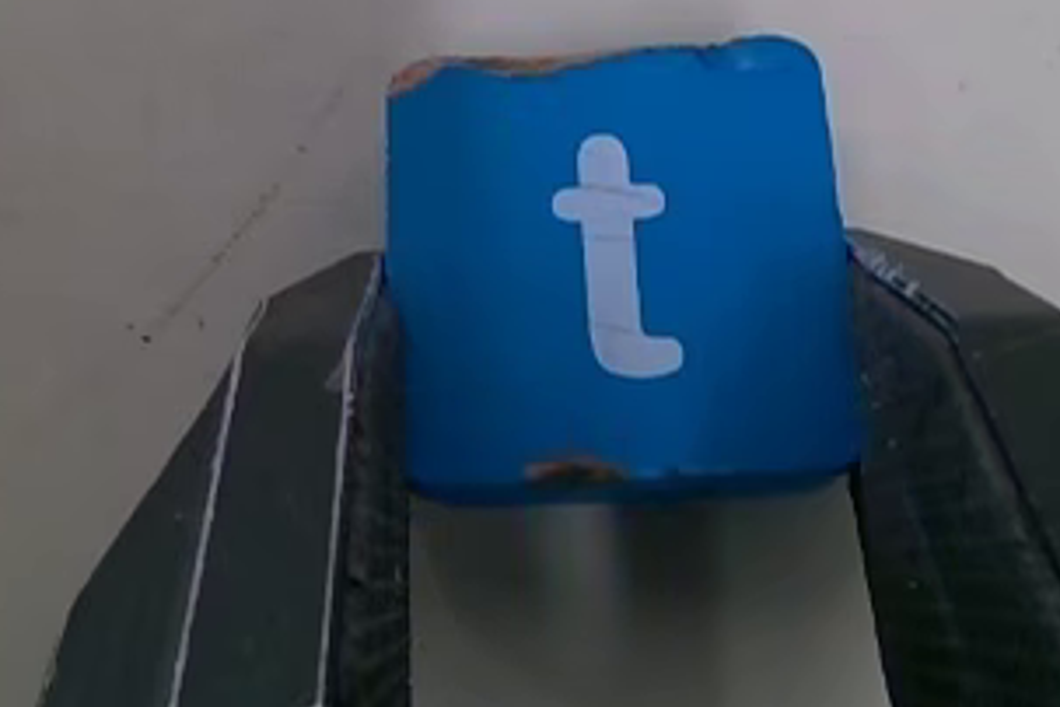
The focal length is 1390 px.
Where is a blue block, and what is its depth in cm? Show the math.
Location: (613, 236)
Endpoints: (393, 291), (844, 258)
Size in the image = √((844 − 393)² + (291 − 258)²) = 452 px
Real size ≈ 3.0 cm
Distance from the camera = focal length × real size ÷ size in the image = 1390 × 3.0 ÷ 452 = 9.2 cm
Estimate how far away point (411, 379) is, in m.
0.092
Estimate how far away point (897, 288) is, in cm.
8.5
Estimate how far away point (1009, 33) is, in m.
0.115
